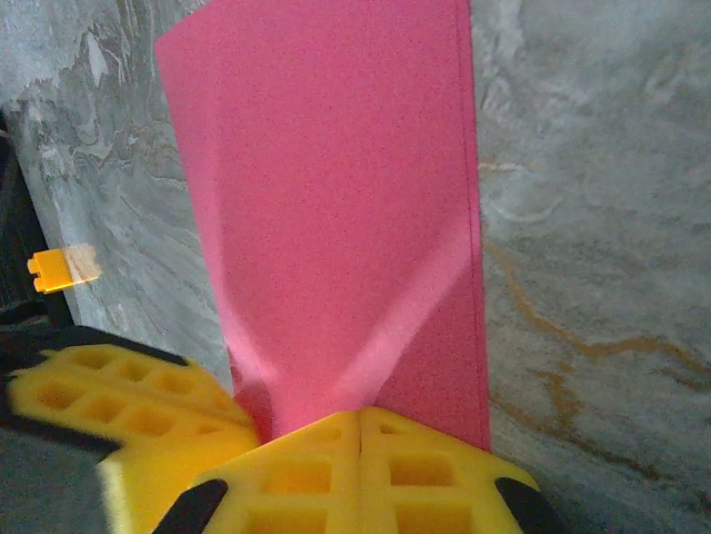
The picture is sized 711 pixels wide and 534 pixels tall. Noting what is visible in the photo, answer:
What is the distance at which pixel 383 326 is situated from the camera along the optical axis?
3.22 inches

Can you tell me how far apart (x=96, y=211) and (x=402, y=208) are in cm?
22.0

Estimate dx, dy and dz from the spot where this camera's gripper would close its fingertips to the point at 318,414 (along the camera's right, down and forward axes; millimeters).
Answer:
(-11, 2, 16)

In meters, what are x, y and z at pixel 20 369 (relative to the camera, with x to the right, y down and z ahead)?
(-0.087, 0.026, 0.111)

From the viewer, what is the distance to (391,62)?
2.54 inches

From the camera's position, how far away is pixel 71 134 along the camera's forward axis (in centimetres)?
22.7

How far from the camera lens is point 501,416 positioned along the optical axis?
6.8 cm

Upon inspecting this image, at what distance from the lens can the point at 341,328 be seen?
0.301 feet

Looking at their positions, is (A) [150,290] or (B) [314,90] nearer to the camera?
(B) [314,90]

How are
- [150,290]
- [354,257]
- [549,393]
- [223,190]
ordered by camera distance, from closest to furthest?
1. [549,393]
2. [354,257]
3. [223,190]
4. [150,290]

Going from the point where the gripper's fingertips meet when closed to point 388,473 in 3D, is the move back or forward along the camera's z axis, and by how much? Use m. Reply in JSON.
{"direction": "back", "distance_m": 0.028}

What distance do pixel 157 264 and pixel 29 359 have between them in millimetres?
66

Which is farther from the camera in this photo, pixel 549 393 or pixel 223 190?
pixel 223 190

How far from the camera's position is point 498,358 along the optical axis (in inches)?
2.56

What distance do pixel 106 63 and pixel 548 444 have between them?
18.4 centimetres

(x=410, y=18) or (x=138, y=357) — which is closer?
(x=410, y=18)

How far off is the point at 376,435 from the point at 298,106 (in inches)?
2.48

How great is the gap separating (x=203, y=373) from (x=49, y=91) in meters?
0.205

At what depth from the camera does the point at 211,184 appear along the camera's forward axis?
0.393ft

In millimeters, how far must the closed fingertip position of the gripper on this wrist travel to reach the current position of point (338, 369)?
14

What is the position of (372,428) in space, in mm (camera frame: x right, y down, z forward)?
(3, 30, 80)

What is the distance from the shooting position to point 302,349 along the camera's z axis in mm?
107

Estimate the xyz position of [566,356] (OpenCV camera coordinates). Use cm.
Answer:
(2.8, 1.2, 5.7)

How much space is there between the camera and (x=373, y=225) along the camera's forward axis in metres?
0.077

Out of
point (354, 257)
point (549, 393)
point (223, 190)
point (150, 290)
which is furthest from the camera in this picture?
point (150, 290)

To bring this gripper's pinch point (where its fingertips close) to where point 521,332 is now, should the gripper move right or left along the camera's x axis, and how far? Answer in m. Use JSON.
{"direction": "right", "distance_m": 0.022}

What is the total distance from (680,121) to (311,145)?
5.9cm
